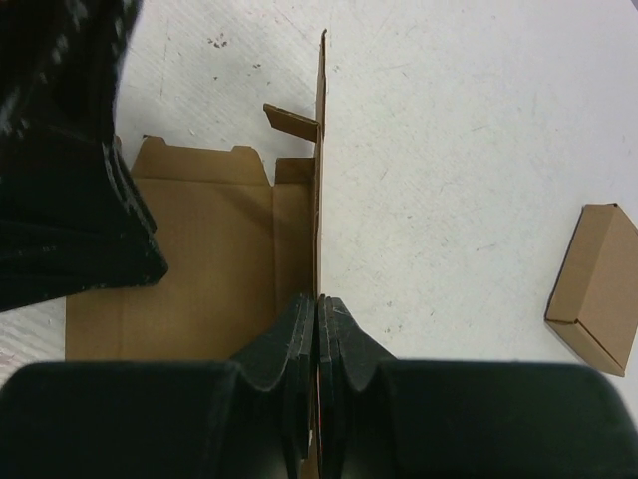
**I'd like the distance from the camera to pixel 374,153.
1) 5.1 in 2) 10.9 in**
2) 10.9 in

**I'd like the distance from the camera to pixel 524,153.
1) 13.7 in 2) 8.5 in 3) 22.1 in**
1) 13.7 in

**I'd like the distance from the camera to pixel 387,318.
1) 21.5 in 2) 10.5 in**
2) 10.5 in

